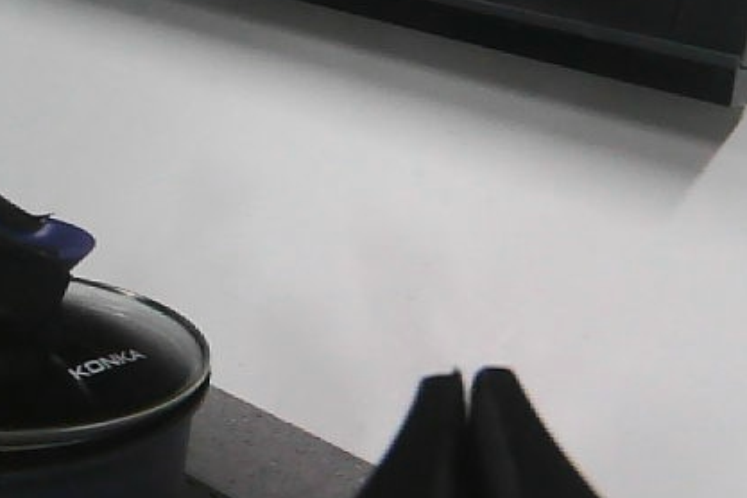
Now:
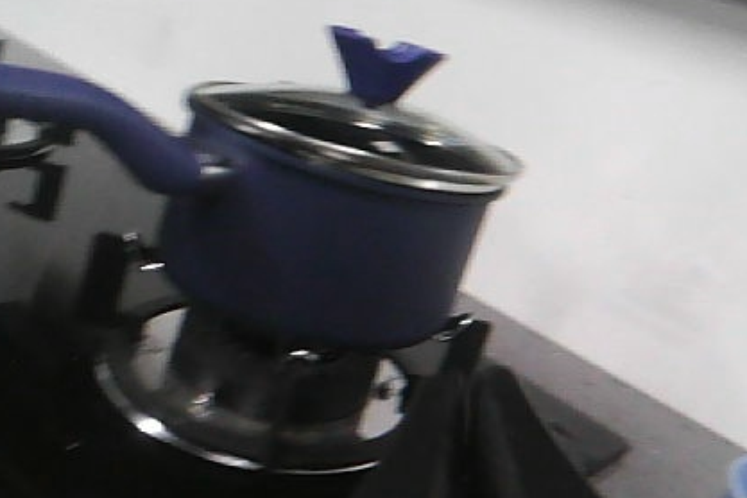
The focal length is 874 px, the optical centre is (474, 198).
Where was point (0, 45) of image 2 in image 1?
out of view
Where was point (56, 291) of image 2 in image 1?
out of view
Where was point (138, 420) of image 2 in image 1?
out of view
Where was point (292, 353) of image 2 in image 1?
out of view
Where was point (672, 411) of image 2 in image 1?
out of view
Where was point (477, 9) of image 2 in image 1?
[218, 98]
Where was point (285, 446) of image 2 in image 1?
out of view
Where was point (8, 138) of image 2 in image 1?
out of view
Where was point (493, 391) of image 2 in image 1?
on the gripper
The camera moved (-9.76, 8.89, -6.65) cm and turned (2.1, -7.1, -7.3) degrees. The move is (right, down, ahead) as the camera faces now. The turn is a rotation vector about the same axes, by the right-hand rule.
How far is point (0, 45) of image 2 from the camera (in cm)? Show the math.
In image 1: out of view, so can't triangulate
Depth: about 78.6 cm
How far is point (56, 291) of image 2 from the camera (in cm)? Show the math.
In image 1: out of view, so can't triangulate
Depth: about 51.0 cm
